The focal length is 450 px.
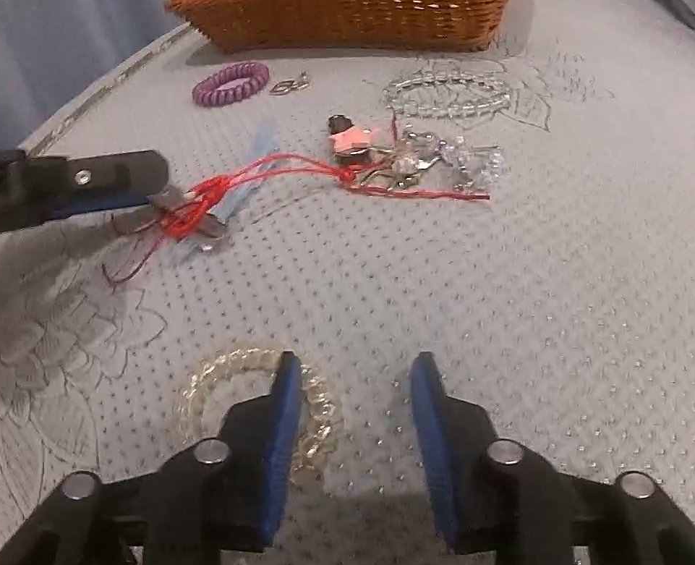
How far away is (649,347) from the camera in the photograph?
0.118 metres

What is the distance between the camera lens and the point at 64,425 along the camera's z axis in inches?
5.51

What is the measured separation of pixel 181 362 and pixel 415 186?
0.377 feet

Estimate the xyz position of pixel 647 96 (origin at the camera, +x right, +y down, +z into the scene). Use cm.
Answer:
(18.5, -11.2, 21.1)

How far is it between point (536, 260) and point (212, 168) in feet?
0.542

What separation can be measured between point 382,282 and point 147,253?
10.9 cm

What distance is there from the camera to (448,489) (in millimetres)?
74

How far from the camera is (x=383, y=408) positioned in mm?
125

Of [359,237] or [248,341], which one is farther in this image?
[359,237]

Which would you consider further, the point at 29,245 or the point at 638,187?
the point at 29,245

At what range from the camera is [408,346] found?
0.445ft

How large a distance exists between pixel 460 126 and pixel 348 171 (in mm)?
65

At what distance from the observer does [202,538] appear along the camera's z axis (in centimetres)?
5.8

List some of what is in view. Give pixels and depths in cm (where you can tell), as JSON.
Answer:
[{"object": "bedspread", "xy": [578, 297], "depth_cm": 13.4}, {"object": "clear coil tie", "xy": [209, 377]}]

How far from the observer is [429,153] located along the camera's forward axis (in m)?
0.191

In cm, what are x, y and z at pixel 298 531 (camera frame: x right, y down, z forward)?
(-1.4, 6.8, 10.7)

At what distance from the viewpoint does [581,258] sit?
0.143 meters

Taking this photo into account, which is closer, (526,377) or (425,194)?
(526,377)
